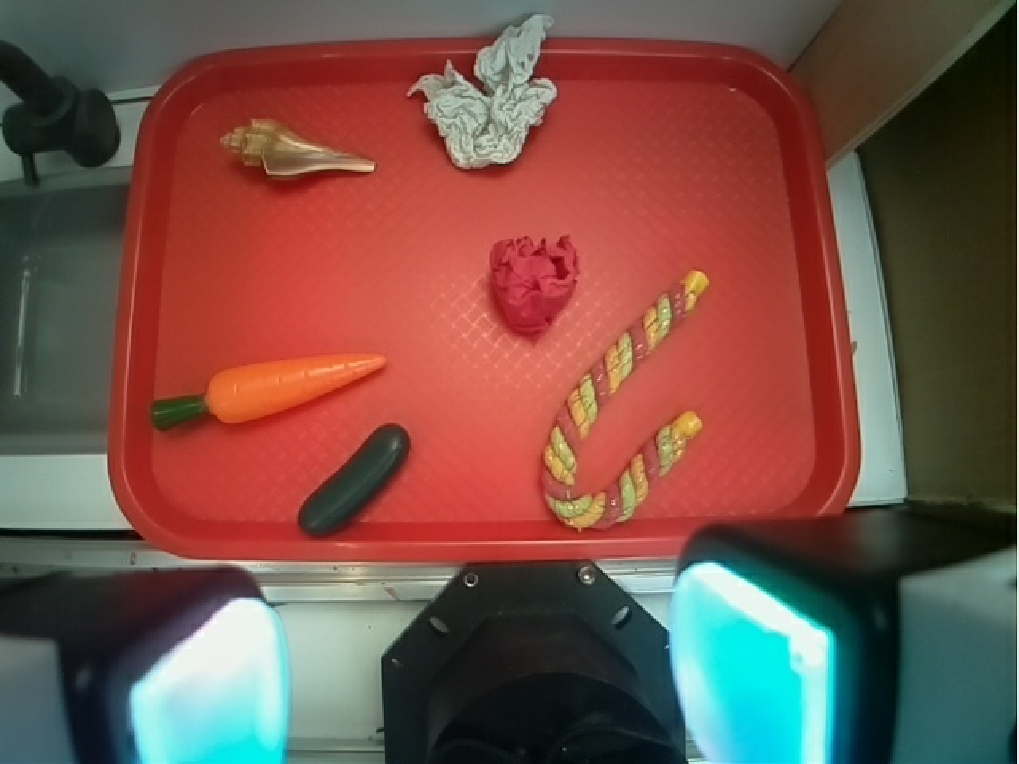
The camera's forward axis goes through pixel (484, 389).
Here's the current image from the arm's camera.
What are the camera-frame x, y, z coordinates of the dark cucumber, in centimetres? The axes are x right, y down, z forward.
(-6.5, 4.4, 26.1)
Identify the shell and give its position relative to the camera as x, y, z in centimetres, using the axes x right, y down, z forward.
(-10.4, -13.1, 28.7)
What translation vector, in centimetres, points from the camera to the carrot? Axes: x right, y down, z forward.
(-11.0, 0.1, 26.8)
